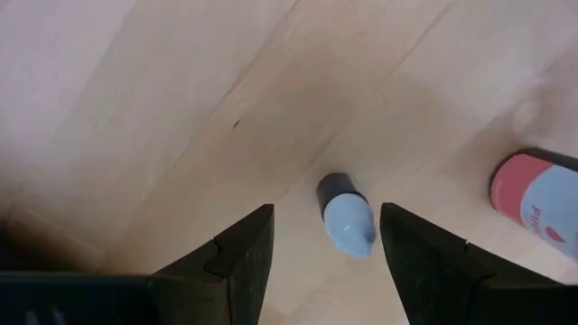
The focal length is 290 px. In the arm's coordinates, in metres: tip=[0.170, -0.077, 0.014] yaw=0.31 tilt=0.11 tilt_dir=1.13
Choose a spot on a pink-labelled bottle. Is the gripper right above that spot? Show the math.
Pink-labelled bottle: pixel (535, 195)
Spot straight below the gripper: (310, 194)
Gap right in the image: about 0.087 m
Gap up in the image: about 0.005 m
Image right, in the arm's axes = (cos(yaw), sin(yaw)) = (cos(0.31), sin(0.31)) = (0.952, 0.305)
Image up, in the arm's axes = (-sin(yaw), cos(yaw)) = (-0.305, 0.952)
Move = gap right * image right + gap up * image up = 0.087 * (0.952, 0.305) + 0.005 * (-0.305, 0.952) = (0.081, 0.031) m
Goal = tip + move = (0.170, -0.077) + (0.081, 0.031) = (0.251, -0.046) m
Length of the move = sqrt(0.081^2 + 0.031^2) = 0.087 m
Lined up (within 0.02 m)? 0.087 >= 0.02, so no
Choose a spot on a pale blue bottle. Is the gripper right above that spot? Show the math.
Pale blue bottle: pixel (346, 217)
Spot straight below the gripper: (310, 194)
Gap right in the image: about 0.009 m
Gap up in the image: about 0.000 m
Image right, in the arm's axes = (cos(yaw), sin(yaw)) = (cos(0.31), sin(0.31)) = (0.952, 0.305)
Image up, in the arm's axes = (-sin(yaw), cos(yaw)) = (-0.305, 0.952)
Move = gap right * image right + gap up * image up = 0.009 * (0.952, 0.305) + 0.000 * (-0.305, 0.952) = (0.009, 0.003) m
Goal = tip + move = (0.170, -0.077) + (0.009, 0.003) = (0.179, -0.074) m
Length of the move = sqrt(0.009^2 + 0.003^2) = 0.009 m
Lined up (within 0.02 m)? 0.009 < 0.02, so yes
